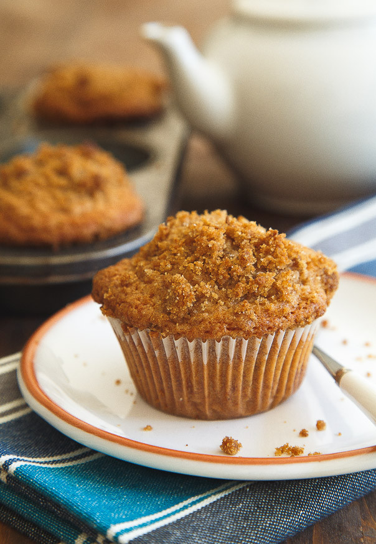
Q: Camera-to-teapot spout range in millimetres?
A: 545 mm from the camera.
